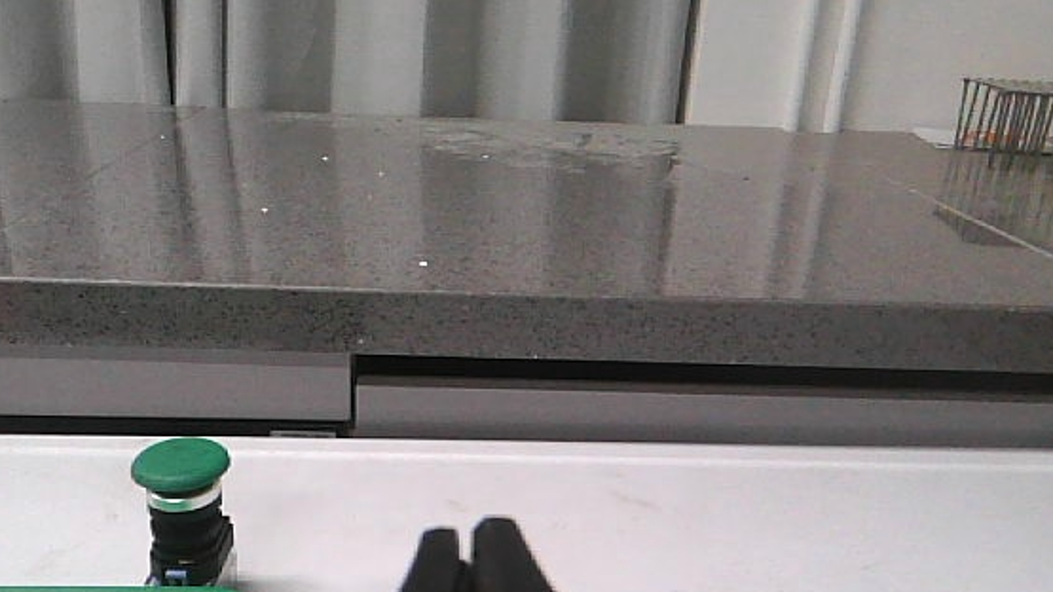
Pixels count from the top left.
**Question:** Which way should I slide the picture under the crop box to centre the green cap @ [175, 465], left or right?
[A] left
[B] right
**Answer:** [B]

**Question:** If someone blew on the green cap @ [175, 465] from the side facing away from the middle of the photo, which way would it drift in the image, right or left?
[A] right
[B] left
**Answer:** [A]

